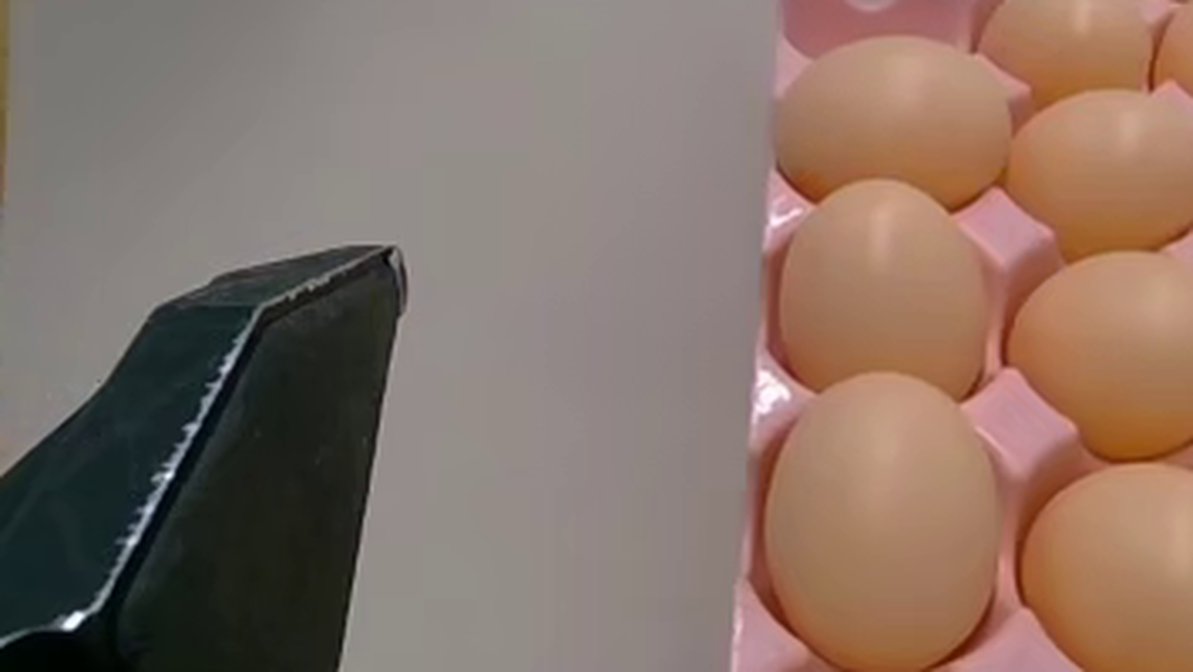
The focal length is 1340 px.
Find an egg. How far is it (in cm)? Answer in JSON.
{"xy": [885, 280], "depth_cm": 23.8}
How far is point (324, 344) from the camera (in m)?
0.083
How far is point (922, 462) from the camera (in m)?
0.211
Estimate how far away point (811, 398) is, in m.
0.232
